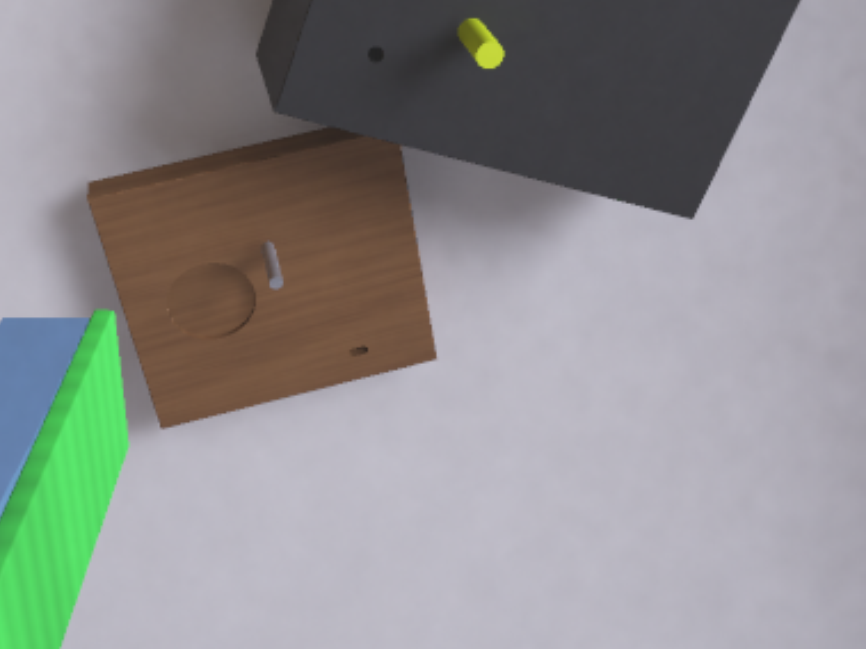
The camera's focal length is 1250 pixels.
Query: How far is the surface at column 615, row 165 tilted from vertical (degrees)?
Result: 90
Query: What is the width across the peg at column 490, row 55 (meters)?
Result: 0.01
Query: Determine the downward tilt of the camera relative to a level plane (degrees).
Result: 55
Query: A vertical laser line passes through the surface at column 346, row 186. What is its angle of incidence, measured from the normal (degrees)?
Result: 0
